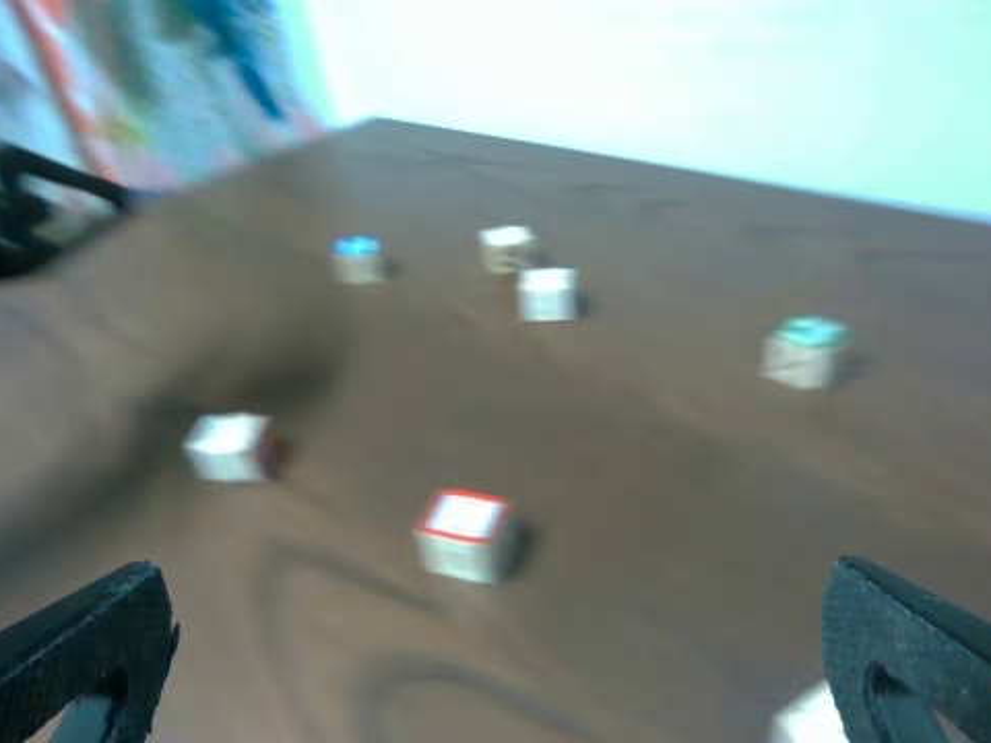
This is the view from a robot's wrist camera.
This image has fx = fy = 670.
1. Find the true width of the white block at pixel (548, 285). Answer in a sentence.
Edge to edge, the white block at pixel (548, 285) spans 40 mm.
